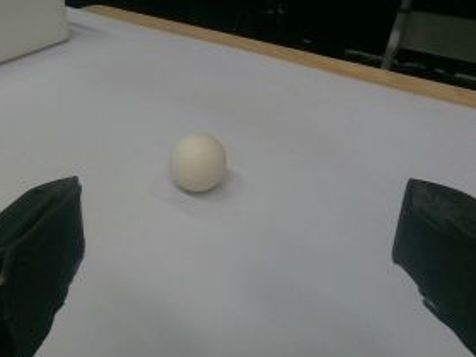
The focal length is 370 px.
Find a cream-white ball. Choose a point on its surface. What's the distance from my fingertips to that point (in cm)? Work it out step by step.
Where the fingertips would meet: pixel (230, 199), depth ≈ 11.2 cm
Cream-white ball: pixel (197, 161), depth ≈ 24.3 cm
Ahead = object depth − fingertip depth = 24.3 − 11.2 = 13.1 cm
Right of the fingertips ≈ -1.1 cm
Down from the fingertips ≈ -1.7 cm
Distance = √(ahead² + right² + down²) = √(13.1² + (-1.1)² + (-1.7)²) = 13.3 cm
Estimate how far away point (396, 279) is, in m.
0.212
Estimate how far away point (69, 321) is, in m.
0.191
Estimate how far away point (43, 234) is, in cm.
7.3
